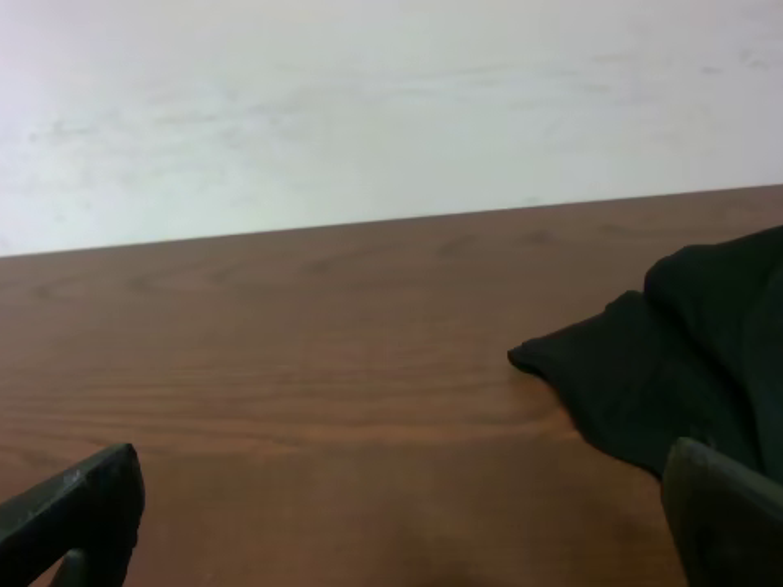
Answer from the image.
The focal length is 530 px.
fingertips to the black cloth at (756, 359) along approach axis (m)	0.19
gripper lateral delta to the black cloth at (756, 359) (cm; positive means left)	-21
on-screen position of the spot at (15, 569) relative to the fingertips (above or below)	below
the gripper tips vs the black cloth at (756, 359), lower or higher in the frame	lower
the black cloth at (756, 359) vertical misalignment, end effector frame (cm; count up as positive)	-9
